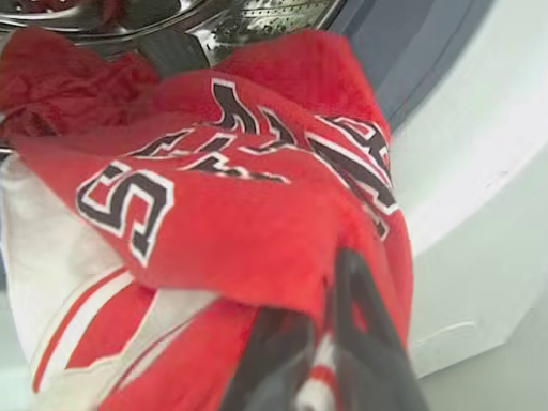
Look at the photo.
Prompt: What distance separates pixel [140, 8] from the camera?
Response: 58.6 centimeters

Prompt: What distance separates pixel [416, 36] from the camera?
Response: 22.6 centimeters

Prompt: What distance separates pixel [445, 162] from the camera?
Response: 29.0 centimeters

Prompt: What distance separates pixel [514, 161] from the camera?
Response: 28.4 centimeters

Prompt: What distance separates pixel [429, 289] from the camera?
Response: 35.5 centimeters

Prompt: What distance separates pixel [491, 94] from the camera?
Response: 26.2 centimeters

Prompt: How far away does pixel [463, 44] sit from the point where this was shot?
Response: 23.3 centimeters

